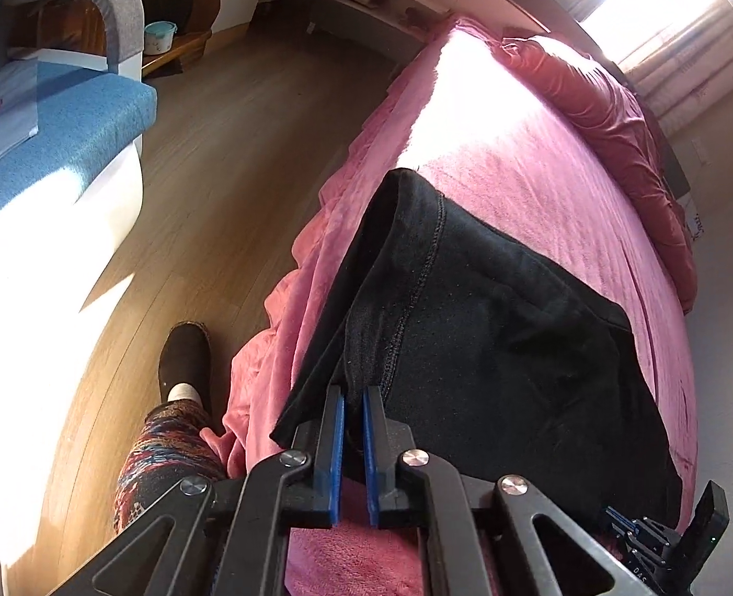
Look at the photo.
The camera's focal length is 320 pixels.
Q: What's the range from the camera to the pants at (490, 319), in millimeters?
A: It's roughly 205 millimeters from the lens.
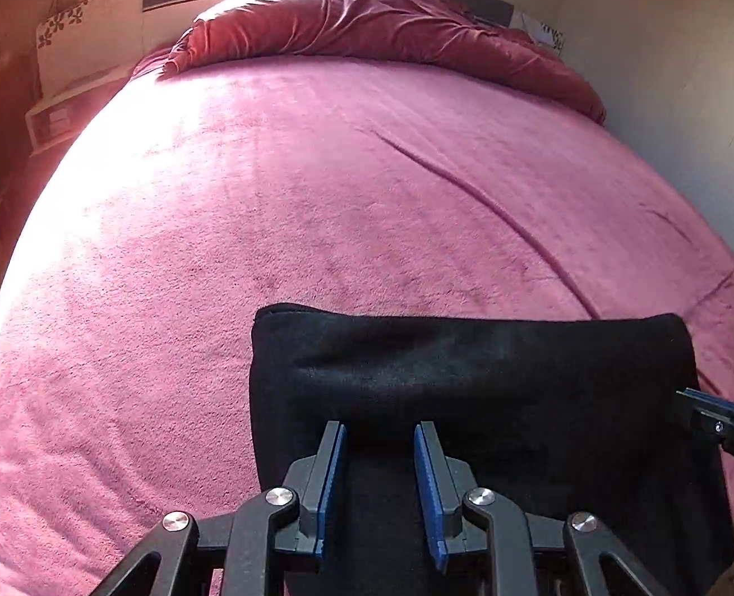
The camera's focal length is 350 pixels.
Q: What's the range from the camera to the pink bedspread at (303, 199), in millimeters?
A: It's roughly 334 millimeters from the lens.
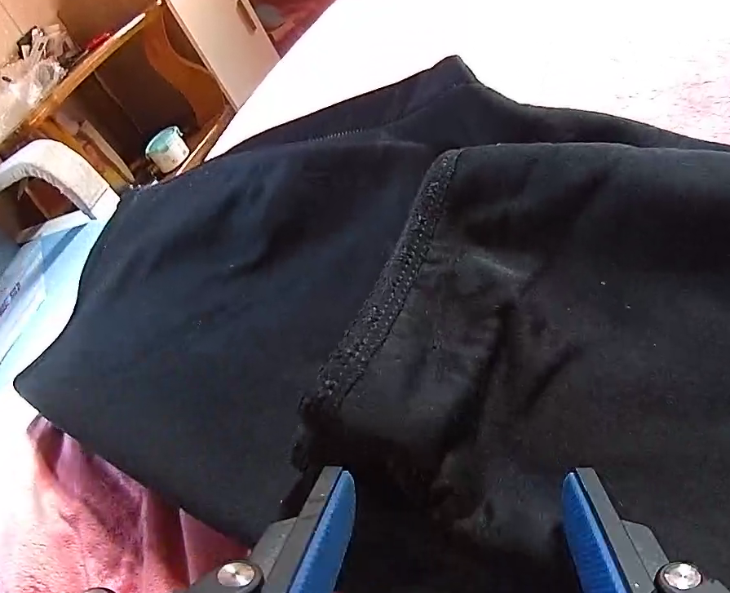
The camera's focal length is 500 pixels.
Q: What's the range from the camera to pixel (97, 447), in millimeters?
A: It's roughly 207 millimeters from the lens.
